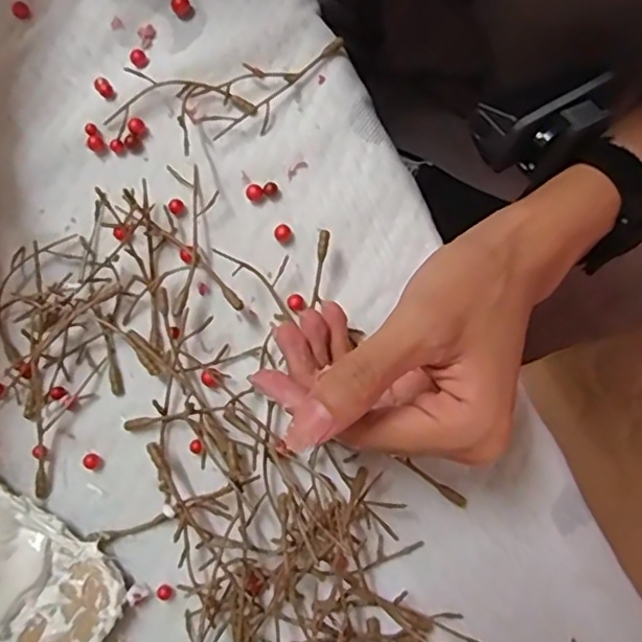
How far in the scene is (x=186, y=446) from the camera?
0.300m

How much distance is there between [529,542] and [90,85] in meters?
0.312

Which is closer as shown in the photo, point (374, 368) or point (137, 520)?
point (374, 368)

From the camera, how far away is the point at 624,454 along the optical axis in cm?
55.4

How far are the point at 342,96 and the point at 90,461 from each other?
0.217 m

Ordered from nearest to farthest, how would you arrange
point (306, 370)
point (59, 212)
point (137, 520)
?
point (306, 370), point (137, 520), point (59, 212)

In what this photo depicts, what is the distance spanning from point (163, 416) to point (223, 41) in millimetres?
194

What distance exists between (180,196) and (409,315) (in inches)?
6.00

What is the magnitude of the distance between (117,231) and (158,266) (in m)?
0.026

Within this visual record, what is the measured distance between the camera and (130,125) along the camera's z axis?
324 mm

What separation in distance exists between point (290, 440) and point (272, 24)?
0.225 m

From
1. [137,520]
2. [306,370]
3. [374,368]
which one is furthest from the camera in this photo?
[137,520]

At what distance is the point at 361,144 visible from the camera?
0.323m

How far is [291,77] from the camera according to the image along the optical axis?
0.330 m

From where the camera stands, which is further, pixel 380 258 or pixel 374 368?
pixel 380 258

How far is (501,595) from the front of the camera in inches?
10.99

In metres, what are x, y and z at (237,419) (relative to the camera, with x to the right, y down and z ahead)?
(-0.039, 0.046, 0.298)

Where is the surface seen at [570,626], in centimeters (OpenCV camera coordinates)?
(10.6, 13.1, 27.3)

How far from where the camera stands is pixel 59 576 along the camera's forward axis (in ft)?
0.953

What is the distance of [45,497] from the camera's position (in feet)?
0.974

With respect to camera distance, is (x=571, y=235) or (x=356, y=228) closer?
(x=571, y=235)

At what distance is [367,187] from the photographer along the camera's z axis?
0.316m

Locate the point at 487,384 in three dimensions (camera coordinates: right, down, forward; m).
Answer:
(0.060, 0.023, 0.231)
